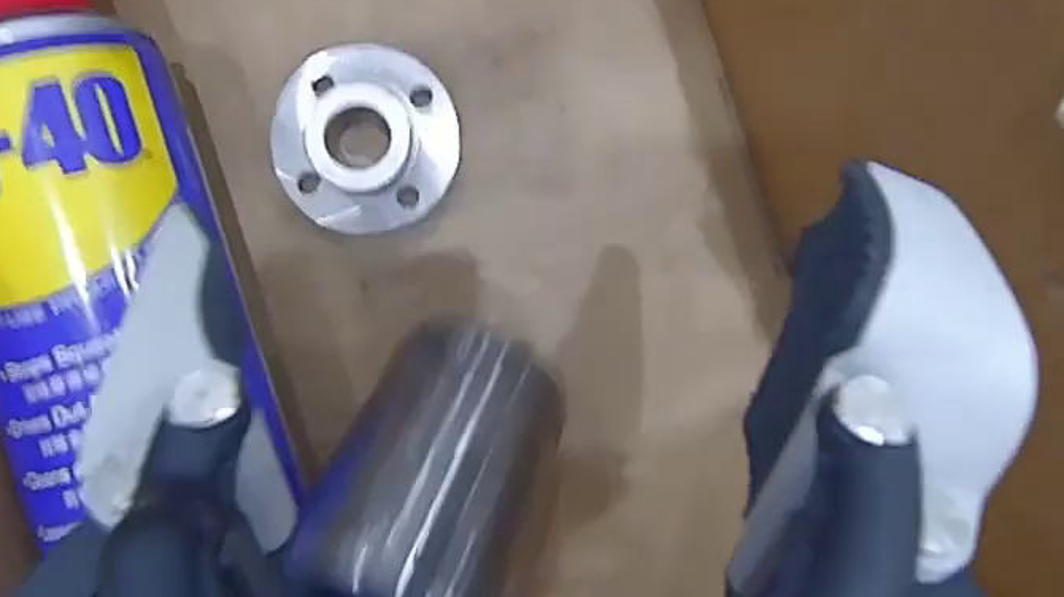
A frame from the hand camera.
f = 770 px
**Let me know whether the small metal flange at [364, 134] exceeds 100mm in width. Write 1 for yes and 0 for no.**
0

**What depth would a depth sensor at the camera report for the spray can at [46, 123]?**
Approx. 170mm

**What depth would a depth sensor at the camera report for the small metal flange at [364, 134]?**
Approx. 230mm

